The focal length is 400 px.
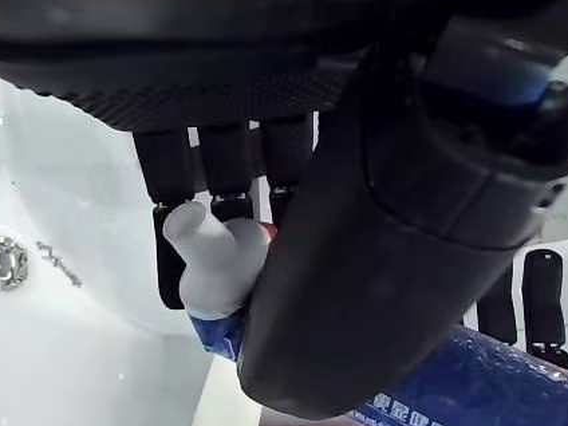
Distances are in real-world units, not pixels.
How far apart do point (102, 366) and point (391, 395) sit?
0.460 metres

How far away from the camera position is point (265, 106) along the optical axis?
79 millimetres

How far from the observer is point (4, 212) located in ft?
1.296

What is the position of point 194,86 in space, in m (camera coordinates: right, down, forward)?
(-0.015, -0.021, 0.069)

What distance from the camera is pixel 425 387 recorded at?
0.300 ft

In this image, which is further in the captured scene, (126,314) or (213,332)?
(126,314)

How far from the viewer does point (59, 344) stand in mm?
431

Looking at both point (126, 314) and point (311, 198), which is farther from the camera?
point (126, 314)

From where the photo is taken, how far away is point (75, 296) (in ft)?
1.507

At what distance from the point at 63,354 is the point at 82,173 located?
0.665 feet

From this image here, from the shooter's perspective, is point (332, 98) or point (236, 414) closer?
point (332, 98)

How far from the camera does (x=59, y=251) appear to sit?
1.457 ft

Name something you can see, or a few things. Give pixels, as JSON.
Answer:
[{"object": "white cap", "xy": [208, 273]}]

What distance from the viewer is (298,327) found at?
0.061 meters

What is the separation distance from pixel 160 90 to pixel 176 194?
0.067 m

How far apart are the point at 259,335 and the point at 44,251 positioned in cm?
44.7

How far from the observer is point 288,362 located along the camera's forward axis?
6.7cm

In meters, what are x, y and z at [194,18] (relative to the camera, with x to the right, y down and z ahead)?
(-0.010, -0.022, 0.047)
